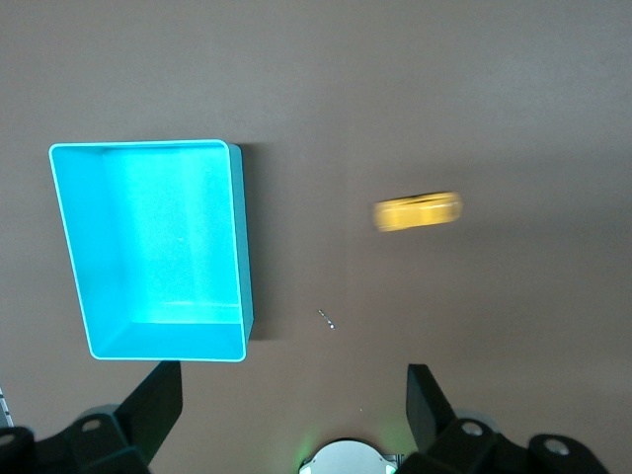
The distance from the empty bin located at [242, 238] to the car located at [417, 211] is 25 cm.
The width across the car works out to 4 cm.
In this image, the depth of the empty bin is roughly 54 cm.
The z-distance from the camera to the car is 55 cm.
